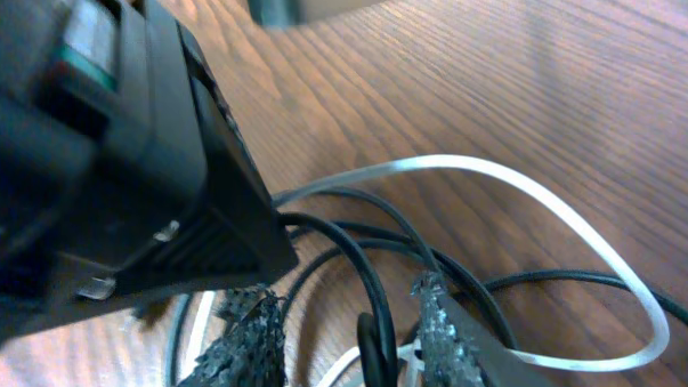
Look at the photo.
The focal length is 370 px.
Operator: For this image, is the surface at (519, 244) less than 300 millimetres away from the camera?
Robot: yes
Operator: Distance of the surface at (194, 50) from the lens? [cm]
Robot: 8.9 centimetres
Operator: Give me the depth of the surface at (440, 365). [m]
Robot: 0.064 metres
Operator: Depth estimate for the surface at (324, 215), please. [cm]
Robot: 20.2 centimetres
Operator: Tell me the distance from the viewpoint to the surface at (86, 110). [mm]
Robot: 39 millimetres
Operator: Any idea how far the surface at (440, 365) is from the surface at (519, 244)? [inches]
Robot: 5.0 inches
